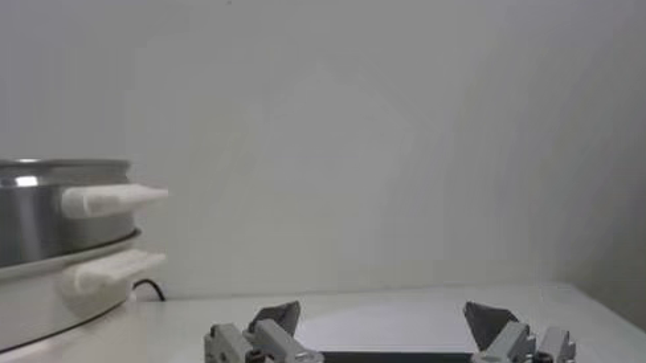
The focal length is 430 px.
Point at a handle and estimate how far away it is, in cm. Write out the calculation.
Pixel: (89, 202)
Opposite edges: (61, 203), (163, 197)
Size in pixels = √((163 − 61)² + (203 − 197)²) = 102 px
True size ≈ 8.2 cm
Depth = focal length × true size ÷ size in pixels = 430 × 8.2 ÷ 102 = 34.6 cm
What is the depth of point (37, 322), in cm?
31.6
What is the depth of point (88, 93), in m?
0.688
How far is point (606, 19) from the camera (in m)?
0.662
